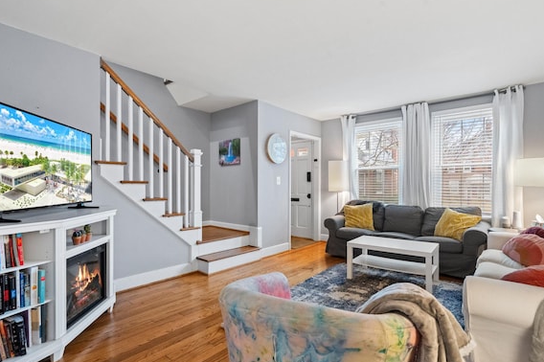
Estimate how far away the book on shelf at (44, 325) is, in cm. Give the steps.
Edge pixels: (44, 304), (44, 342)
Physical span ~ 24.7 cm
Apparent span = 342 - 304 = 38 px
Focal length ~ 280 px
Distance from the camera = focal length * physical span / apparent span = 280 * 24.7 / 38 = 182.0 cm
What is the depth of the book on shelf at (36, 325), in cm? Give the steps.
Edge pixels: (35, 307), (36, 344)
Physical span ~ 23.0 cm
Apparent span = sqrt((36 - 35)**2 + (344 - 307)**2) = 37 px
Distance from the camera = focal length * physical span / apparent span = 280 * 23.0 / 37 = 174.1 cm
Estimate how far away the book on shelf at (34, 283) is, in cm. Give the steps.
Edge pixels: (33, 266), (34, 304)
Physical span ~ 23.7 cm
Apparent span = sqrt((34 - 33)**2 + (304 - 266)**2) = 38 px
Distance from the camera = focal length * physical span / apparent span = 280 * 23.7 / 38 = 174.6 cm
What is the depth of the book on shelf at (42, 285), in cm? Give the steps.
Edge pixels: (41, 269), (41, 302)
Physical span ~ 21.7 cm
Apparent span = 302 - 269 = 33 px
Distance from the camera = focal length * physical span / apparent span = 280 * 21.7 / 33 = 184.1 cm
